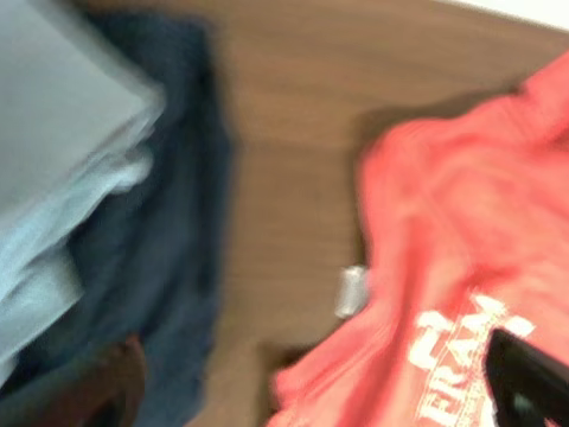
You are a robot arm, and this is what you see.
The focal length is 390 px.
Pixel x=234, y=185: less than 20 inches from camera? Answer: Yes
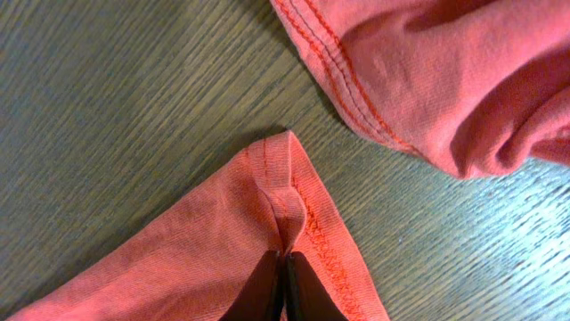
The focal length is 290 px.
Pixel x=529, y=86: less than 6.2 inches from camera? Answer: Yes
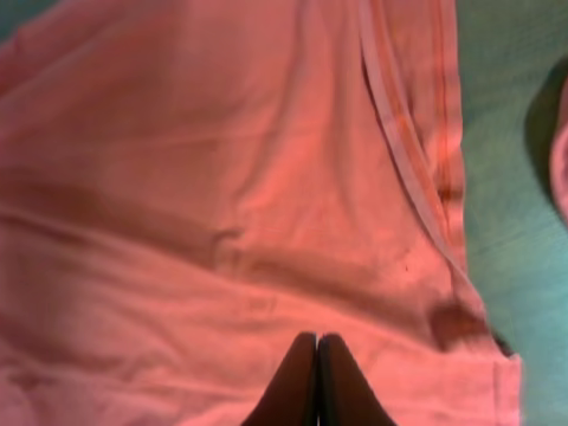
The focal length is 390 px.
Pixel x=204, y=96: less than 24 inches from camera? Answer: Yes
